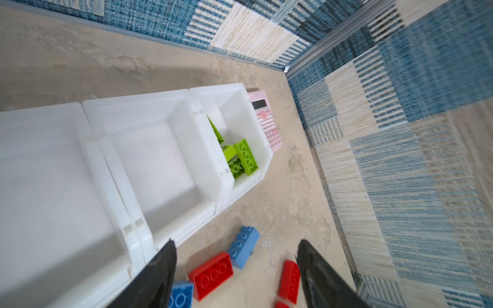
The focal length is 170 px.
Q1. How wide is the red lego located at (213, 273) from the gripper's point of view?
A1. 1.6 inches

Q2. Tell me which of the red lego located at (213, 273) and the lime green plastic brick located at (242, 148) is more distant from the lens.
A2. the lime green plastic brick

